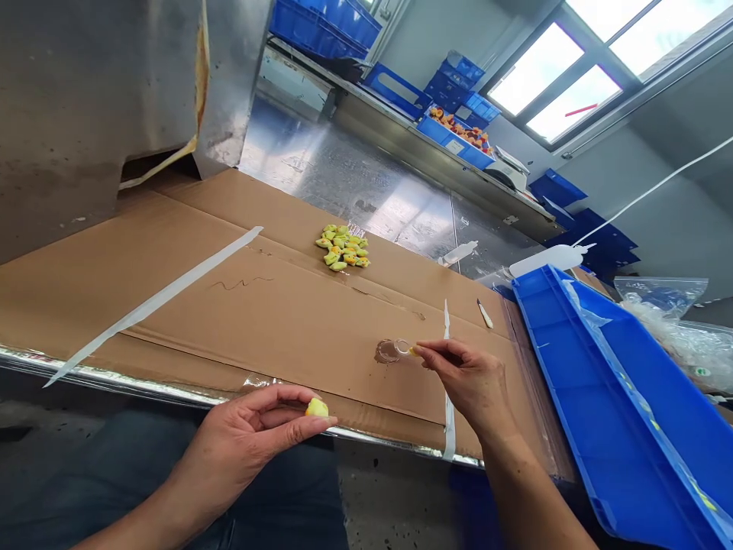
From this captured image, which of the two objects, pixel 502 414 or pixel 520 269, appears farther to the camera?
pixel 520 269

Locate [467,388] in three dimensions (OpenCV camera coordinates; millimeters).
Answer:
(96, 143, 228)

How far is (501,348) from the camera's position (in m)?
0.462

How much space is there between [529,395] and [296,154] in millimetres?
1543

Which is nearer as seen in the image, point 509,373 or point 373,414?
point 373,414

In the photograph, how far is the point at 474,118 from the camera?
2.118 meters

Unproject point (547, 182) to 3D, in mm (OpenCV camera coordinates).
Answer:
(2126, -1446, 2814)

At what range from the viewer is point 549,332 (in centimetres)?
52.1

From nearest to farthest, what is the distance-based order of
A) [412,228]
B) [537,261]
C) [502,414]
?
[502,414] < [412,228] < [537,261]

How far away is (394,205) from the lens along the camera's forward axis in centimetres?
66.8

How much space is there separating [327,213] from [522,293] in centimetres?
56.8

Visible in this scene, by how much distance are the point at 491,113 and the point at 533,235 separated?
1.797 metres

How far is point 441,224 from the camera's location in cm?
72.2

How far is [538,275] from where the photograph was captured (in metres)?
0.626

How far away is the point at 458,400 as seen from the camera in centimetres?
23.1

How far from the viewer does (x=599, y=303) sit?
71.5 cm

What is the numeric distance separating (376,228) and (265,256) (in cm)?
28.6

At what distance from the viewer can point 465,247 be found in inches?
22.24

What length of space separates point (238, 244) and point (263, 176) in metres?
0.249

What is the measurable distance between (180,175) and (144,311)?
291 mm

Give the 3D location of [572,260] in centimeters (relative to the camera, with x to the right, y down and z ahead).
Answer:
(58.8, -5.7, 68.3)

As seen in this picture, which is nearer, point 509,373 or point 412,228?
point 509,373

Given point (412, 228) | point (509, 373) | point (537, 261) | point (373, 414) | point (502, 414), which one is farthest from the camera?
point (537, 261)
